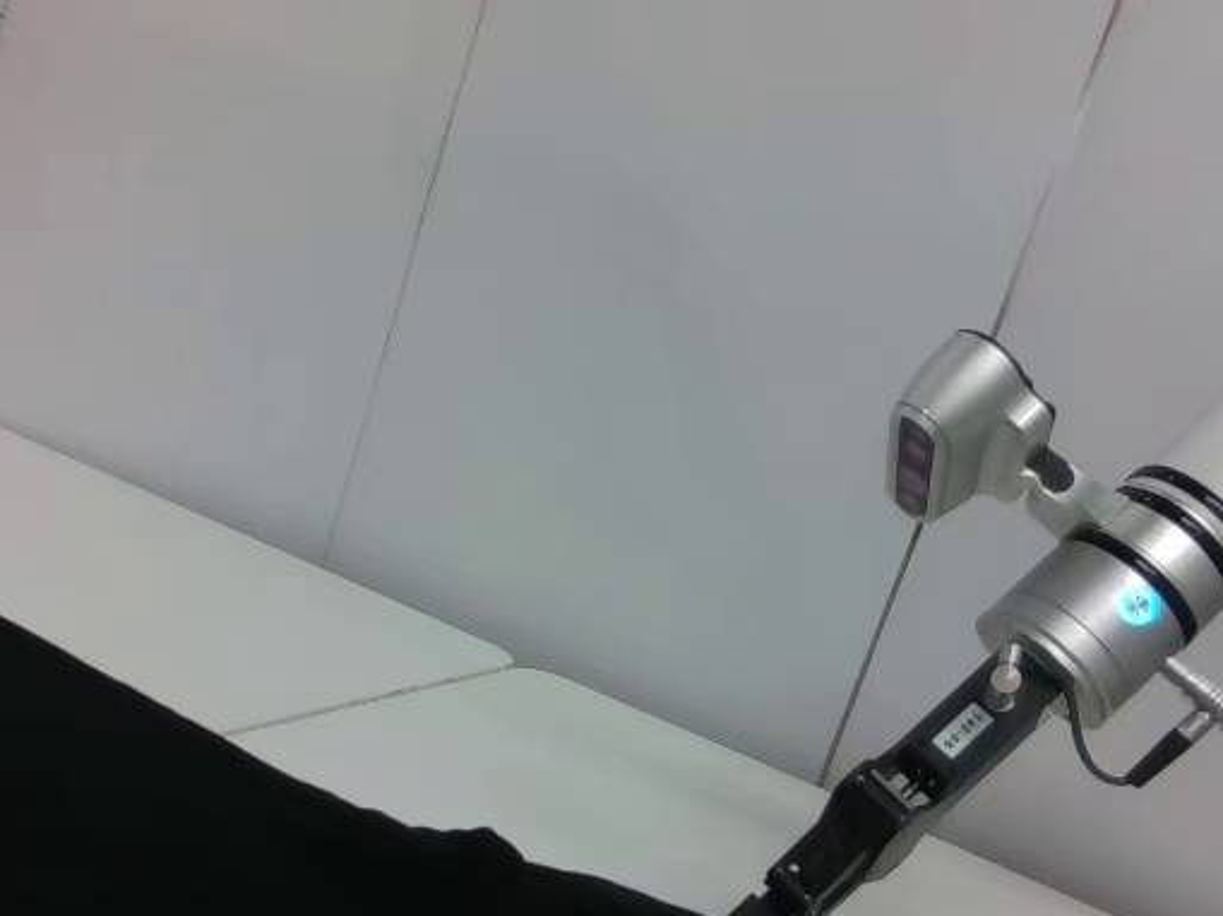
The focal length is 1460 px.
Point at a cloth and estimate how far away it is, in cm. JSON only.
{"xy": [8, 912], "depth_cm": 44.2}
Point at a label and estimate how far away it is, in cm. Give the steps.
Location: (957, 734)
Opposite edges: (940, 751), (985, 710)
Apparent size = sqrt((985 - 940)**2 + (751 - 710)**2) = 61 px
Actual size ~ 2.2 cm
Distance = focal length * actual size / apparent size = 1460 * 2.2 / 61 = 52.7 cm
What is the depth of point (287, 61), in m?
0.959
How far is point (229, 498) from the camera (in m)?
1.012
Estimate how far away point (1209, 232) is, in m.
0.747
